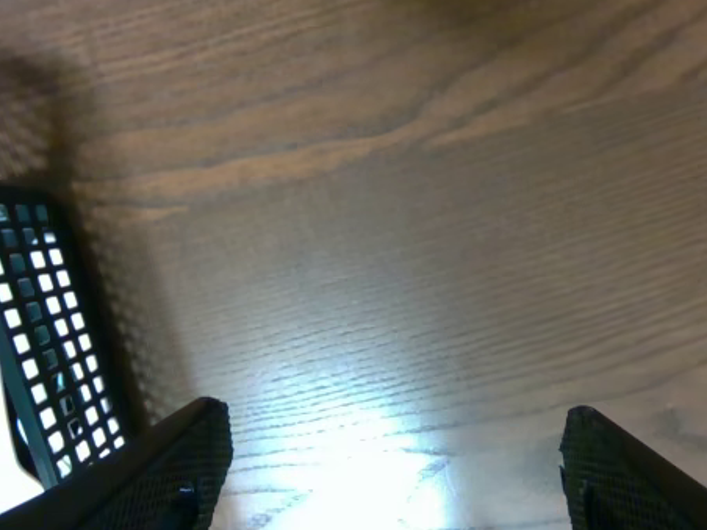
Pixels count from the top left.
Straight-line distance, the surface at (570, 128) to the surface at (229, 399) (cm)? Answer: 25.0 centimeters.
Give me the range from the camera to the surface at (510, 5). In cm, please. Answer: 26.3 centimeters.
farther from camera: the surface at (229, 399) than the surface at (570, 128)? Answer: Yes.
